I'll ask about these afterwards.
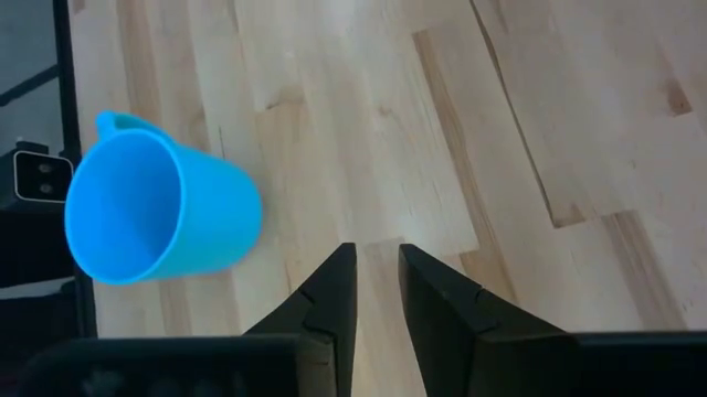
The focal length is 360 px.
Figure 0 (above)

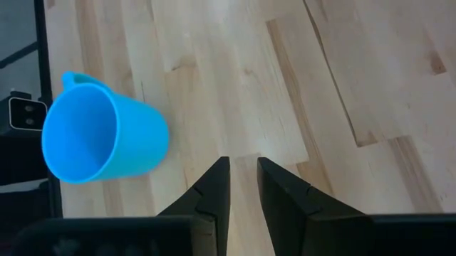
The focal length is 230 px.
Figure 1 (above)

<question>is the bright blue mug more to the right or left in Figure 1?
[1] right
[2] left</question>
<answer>2</answer>
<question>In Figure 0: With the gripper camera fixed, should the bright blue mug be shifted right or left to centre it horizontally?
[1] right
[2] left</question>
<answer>1</answer>
